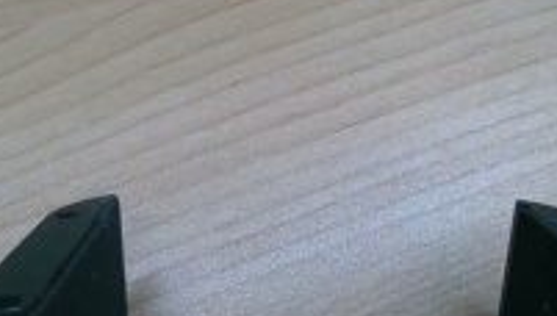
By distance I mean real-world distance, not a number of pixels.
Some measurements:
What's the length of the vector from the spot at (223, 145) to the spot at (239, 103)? 1.2 cm.
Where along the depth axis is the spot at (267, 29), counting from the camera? 14.6 cm.
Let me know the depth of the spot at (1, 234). 11.5 cm.
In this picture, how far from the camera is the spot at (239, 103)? 13.4 cm.
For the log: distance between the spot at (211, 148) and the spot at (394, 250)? 4.3 cm.
